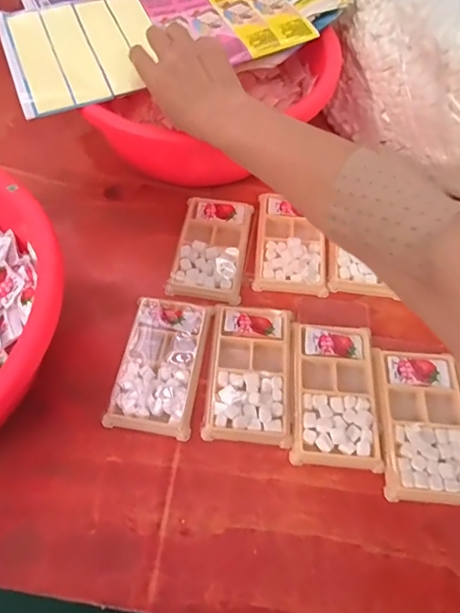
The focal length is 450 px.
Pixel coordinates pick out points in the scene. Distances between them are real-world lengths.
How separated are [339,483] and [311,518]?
4.1cm

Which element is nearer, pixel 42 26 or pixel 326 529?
pixel 326 529

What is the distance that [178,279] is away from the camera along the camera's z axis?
47.7 centimetres

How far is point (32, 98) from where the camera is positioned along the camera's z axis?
445 mm

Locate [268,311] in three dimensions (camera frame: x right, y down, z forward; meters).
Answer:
(0.040, 0.005, 0.469)

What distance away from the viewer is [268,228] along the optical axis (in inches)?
20.36

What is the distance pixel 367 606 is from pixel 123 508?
0.203m

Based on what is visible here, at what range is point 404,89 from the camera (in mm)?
495

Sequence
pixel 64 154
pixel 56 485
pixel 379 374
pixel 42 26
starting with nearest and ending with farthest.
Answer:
pixel 56 485 < pixel 379 374 < pixel 42 26 < pixel 64 154

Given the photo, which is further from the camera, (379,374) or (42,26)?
(42,26)

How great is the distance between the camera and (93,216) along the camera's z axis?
531 mm

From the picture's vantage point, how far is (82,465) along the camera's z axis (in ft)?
1.302

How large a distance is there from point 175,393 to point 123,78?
0.335 metres

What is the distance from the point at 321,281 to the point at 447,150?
0.201 metres

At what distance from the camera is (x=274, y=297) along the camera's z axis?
0.483 metres

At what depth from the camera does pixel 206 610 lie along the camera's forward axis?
1.126 ft

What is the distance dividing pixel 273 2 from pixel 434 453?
1.723ft

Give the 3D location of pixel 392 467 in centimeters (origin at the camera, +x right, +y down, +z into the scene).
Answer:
(13.8, 13.7, 39.0)

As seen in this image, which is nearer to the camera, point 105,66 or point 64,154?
point 105,66

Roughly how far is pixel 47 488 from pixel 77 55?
448 millimetres

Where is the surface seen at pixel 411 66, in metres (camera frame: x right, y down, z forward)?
(0.195, -0.260, 0.483)

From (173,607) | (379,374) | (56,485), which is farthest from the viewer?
(379,374)

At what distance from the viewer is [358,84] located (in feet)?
1.793
